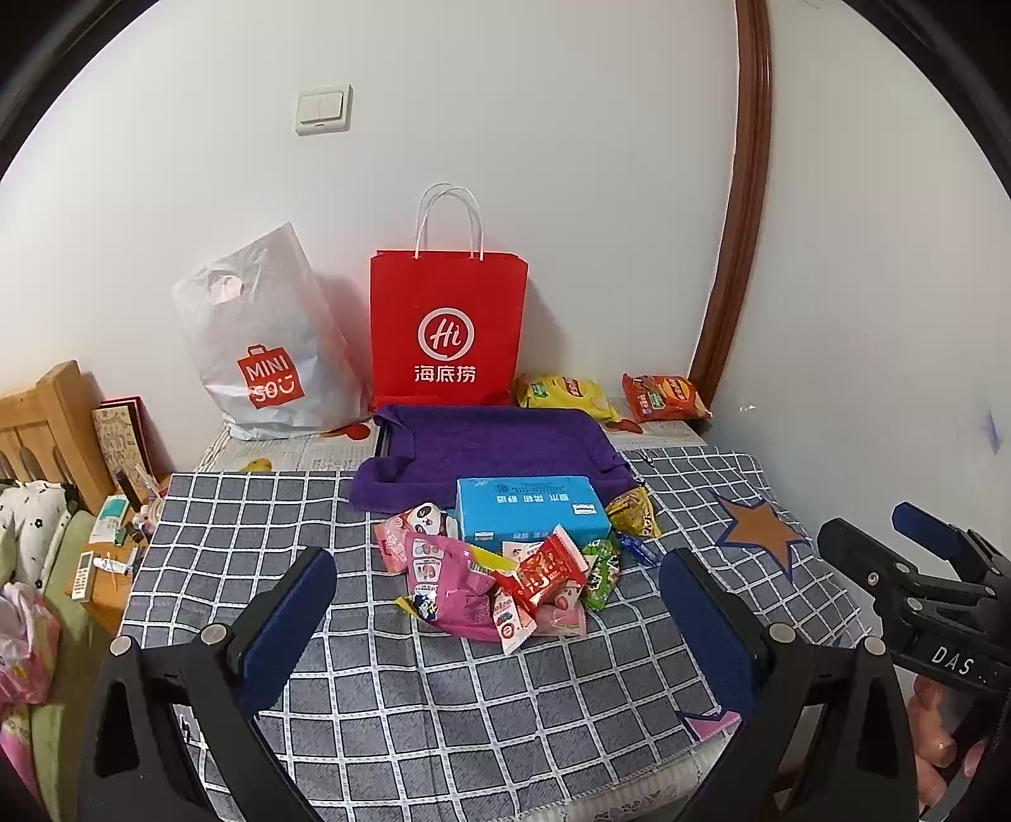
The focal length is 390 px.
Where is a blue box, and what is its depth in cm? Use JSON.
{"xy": [531, 513], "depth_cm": 39.2}
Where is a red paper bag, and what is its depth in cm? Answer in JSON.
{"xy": [448, 329], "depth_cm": 56.5}
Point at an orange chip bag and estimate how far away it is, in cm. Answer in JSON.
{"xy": [664, 398], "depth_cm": 74.3}
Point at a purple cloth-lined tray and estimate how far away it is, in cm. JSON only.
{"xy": [498, 442], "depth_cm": 60.0}
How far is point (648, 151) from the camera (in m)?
0.528
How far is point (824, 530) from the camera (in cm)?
12.0
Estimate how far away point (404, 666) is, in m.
0.277
